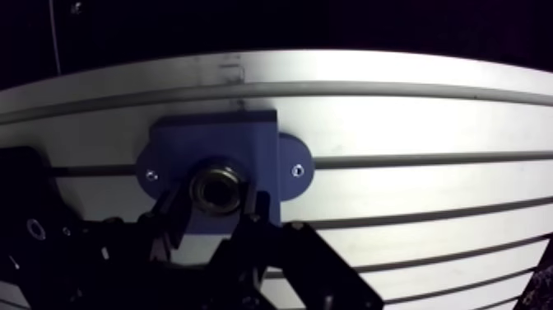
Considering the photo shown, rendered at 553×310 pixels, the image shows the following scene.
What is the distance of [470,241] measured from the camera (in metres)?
0.24

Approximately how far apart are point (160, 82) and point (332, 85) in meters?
0.11

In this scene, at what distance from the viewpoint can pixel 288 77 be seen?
0.605 ft

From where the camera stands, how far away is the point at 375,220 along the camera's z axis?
23.2cm

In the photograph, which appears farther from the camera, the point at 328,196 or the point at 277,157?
the point at 328,196

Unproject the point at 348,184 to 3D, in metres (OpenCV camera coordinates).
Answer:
(0.052, 0.014, 0.214)

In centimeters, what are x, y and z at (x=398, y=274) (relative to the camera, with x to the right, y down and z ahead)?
(11.2, 9.8, 25.3)

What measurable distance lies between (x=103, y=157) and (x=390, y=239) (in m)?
0.23

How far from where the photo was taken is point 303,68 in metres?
0.18

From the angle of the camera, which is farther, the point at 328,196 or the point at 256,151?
the point at 328,196

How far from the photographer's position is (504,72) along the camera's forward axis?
0.18 metres

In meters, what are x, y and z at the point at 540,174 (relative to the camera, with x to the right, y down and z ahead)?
(0.246, 0.010, 0.213)

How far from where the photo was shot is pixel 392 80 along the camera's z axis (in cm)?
18.4

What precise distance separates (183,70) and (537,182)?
312mm

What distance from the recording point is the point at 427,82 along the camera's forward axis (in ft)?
0.60

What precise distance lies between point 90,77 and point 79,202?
105 millimetres

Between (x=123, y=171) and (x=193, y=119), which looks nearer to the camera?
(x=193, y=119)

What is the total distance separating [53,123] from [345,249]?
0.25 m

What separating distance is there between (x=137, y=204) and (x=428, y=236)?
0.23 metres

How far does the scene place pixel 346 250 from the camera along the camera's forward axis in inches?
9.42

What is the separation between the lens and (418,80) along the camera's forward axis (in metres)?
0.18
